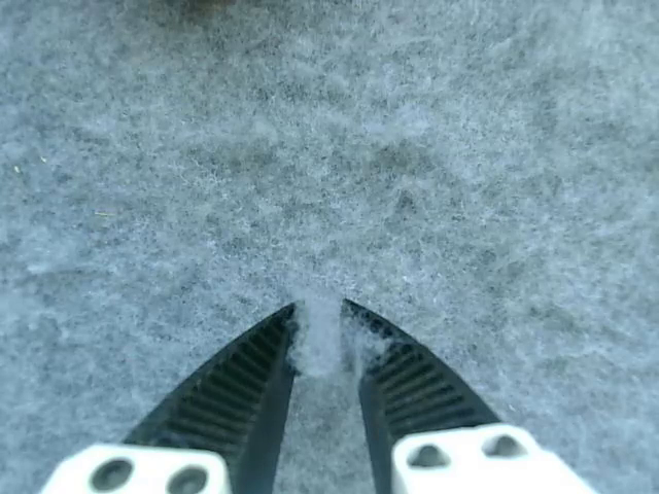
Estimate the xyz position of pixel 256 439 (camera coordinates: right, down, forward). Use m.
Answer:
(-0.014, 0.036, 0.088)

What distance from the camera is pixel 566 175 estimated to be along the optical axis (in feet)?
0.443

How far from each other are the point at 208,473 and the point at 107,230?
92 mm

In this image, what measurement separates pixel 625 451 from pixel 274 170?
0.127 meters

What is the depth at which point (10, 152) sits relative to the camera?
0.143 m

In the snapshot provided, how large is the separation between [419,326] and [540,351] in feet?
0.112

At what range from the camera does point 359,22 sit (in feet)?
0.463

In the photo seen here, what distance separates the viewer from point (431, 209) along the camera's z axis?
136 millimetres

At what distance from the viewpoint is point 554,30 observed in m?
0.138

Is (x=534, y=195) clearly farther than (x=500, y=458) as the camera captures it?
Yes

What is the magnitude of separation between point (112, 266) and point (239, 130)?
55mm

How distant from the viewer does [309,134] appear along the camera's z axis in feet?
0.456

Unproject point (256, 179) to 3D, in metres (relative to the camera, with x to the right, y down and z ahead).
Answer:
(-0.021, -0.020, 0.139)

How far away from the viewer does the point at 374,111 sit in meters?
0.139

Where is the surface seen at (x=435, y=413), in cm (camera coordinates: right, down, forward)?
(2.0, 3.2, 8.9)

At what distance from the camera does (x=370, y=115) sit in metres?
0.139

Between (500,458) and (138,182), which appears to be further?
(138,182)

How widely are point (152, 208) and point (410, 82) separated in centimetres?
8.6

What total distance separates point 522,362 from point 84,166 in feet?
0.462

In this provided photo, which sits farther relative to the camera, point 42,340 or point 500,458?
point 42,340

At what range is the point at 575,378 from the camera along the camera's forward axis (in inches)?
5.15
